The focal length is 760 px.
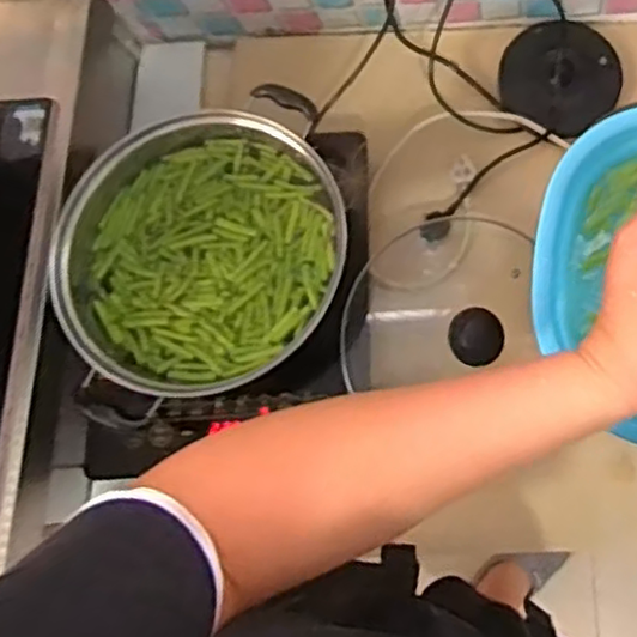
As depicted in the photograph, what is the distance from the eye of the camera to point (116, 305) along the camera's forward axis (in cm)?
84.1

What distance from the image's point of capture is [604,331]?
37.0cm

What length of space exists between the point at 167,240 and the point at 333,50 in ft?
1.122

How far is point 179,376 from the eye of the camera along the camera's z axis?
808 millimetres

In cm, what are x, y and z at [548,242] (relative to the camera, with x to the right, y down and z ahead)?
(16.2, -5.3, 51.8)

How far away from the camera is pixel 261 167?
83.3cm

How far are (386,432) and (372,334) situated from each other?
46.0cm

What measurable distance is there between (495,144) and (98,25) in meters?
0.473

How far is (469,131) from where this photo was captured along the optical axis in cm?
86.0

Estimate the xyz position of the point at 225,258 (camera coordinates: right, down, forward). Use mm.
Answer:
(-90, -68, 827)

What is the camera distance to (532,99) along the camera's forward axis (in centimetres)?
88.1

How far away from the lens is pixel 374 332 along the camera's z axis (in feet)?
2.805

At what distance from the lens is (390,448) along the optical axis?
39.6cm

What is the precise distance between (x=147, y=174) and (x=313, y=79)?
0.861 feet

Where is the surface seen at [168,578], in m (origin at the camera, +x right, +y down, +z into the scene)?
(-0.057, 0.103, 0.363)

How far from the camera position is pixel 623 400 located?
14.20 inches
